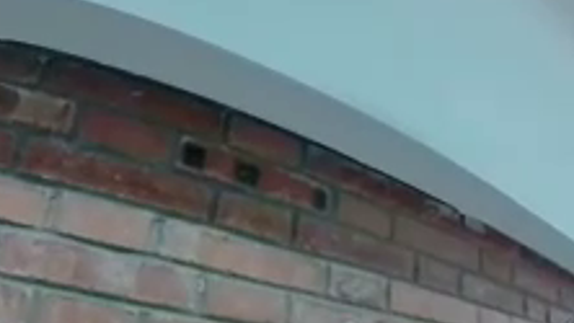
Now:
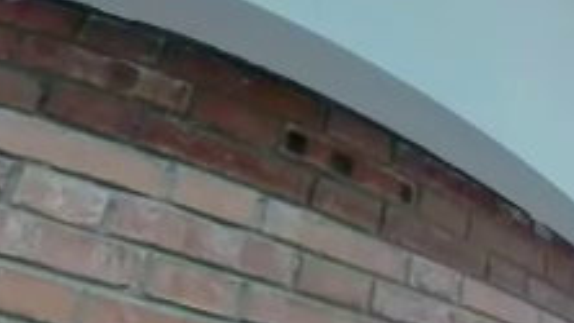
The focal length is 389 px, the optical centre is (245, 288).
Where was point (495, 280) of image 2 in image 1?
[425, 281]
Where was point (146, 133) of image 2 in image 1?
[27, 159]
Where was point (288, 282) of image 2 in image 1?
[193, 307]
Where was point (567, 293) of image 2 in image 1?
[506, 285]
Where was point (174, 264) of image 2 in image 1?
[65, 299]
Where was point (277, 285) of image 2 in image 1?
[181, 311]
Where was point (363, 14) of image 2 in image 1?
[249, 11]
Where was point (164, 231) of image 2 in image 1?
[51, 264]
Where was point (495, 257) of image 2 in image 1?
[424, 256]
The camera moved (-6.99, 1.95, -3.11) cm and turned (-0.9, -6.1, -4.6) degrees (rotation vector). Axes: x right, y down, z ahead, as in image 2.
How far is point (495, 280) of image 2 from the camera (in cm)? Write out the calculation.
In image 1: (425, 281)
Lens distortion: too large to triangulate
Depth by eye ≈ 62.7 cm
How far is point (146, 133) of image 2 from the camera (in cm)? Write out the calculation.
In image 1: (27, 159)
Lens distortion: too large to triangulate
Depth by eye ≈ 45.5 cm
